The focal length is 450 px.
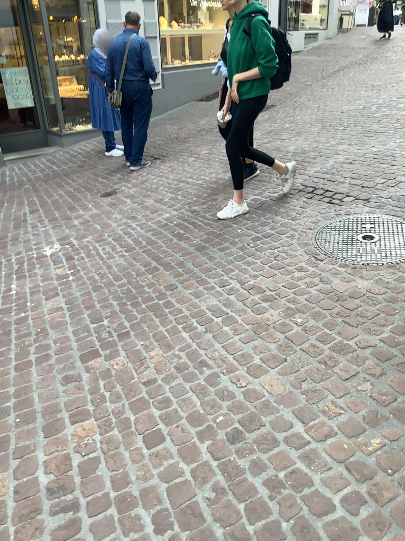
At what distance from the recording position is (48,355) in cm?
238

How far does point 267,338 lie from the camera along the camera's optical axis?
7.50 ft

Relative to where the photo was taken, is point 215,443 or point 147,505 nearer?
point 147,505

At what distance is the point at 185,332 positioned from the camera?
241cm

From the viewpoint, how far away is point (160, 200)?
14.0 feet

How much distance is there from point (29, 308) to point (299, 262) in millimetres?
1756

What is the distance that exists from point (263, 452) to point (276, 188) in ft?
9.32

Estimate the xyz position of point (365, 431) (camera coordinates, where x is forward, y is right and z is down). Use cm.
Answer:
(172, 62, 63)

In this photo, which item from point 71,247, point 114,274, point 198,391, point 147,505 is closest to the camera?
point 147,505

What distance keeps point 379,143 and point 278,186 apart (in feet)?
4.73

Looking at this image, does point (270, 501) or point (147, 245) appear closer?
point (270, 501)

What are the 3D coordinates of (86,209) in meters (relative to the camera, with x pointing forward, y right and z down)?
(4.38, -1.12, -0.54)

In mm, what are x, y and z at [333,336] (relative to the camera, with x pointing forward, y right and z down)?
(2240, 656, 355)

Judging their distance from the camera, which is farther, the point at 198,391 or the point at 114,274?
the point at 114,274

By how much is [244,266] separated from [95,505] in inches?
69.2

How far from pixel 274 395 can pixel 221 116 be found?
7.63ft

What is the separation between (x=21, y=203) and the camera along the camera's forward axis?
488cm

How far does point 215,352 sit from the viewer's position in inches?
87.8

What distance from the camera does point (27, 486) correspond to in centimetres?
167

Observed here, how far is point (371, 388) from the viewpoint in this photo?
6.22 feet

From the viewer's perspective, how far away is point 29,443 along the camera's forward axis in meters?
1.85

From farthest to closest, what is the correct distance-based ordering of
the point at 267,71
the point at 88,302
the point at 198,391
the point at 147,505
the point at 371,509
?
1. the point at 267,71
2. the point at 88,302
3. the point at 198,391
4. the point at 147,505
5. the point at 371,509

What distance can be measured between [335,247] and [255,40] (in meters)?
1.57
